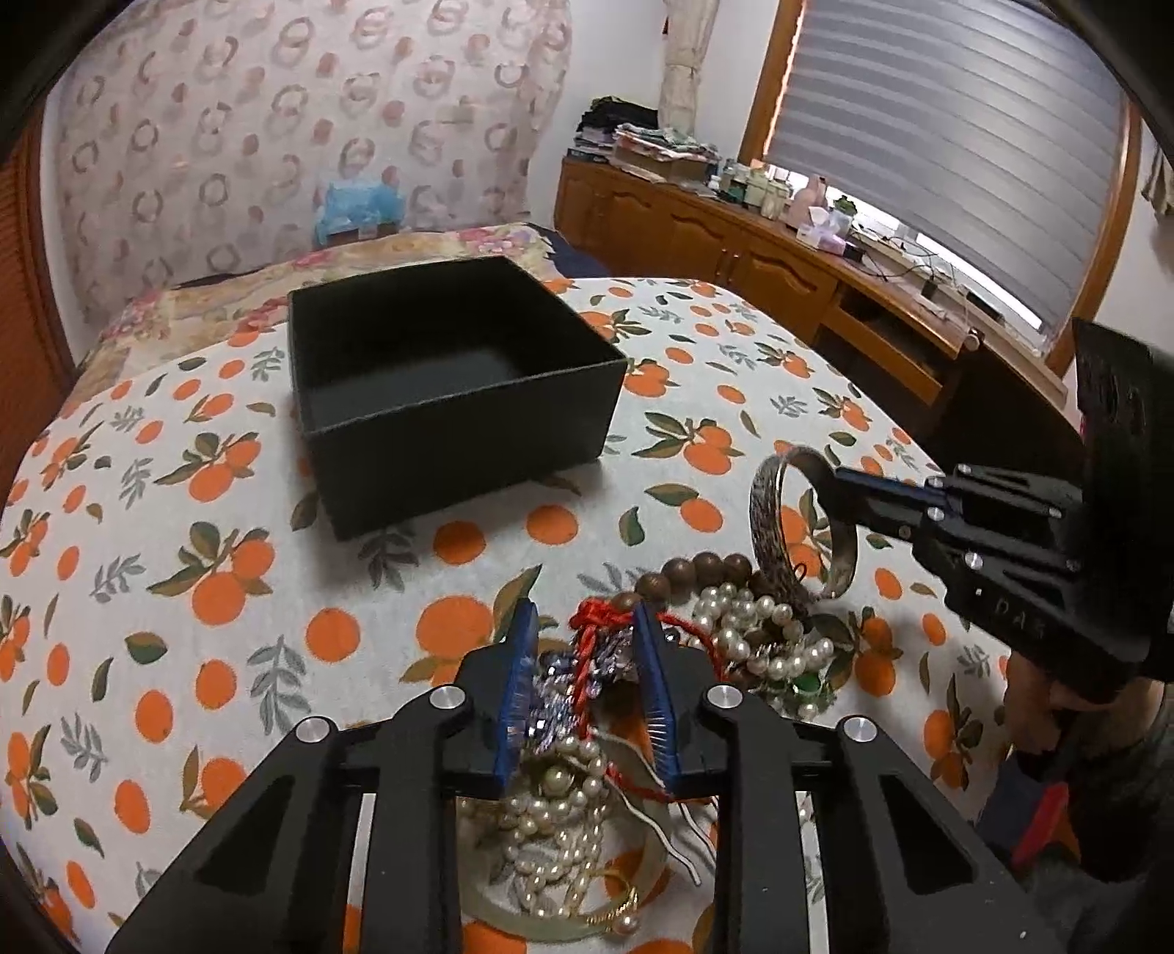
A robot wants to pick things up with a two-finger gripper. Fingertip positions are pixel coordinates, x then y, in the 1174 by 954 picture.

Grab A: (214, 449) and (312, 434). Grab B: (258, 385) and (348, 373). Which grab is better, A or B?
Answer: B

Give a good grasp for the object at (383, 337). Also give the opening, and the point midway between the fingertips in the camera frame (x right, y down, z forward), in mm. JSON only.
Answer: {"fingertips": [[275, 415], [335, 394]], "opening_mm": 30, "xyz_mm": [-124, -42, 169]}

